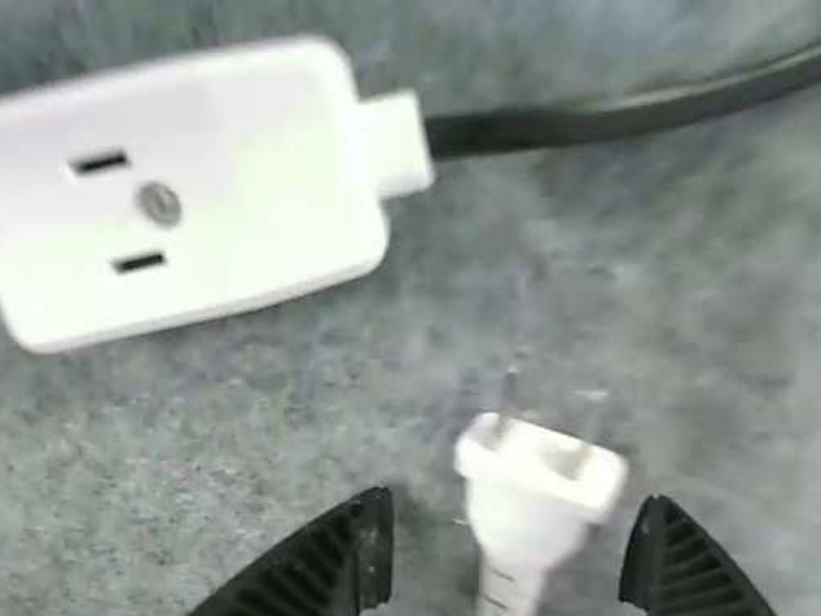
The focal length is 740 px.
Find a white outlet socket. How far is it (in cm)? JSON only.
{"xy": [160, 190], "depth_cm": 8.7}
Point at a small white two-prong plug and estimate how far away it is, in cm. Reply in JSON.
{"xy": [535, 491], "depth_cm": 11.4}
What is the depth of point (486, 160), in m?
0.11
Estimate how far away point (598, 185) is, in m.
0.11
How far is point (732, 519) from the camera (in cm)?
12.8
